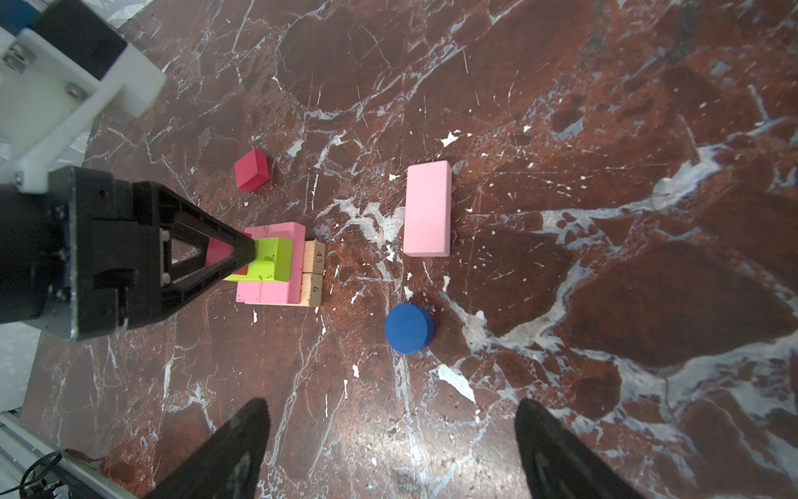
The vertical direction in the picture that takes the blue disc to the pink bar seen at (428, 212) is up.
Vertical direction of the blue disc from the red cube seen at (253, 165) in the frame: down
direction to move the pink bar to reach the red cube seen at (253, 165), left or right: left
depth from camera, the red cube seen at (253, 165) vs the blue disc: farther
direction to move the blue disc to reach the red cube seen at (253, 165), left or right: left
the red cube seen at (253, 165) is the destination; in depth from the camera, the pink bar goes farther
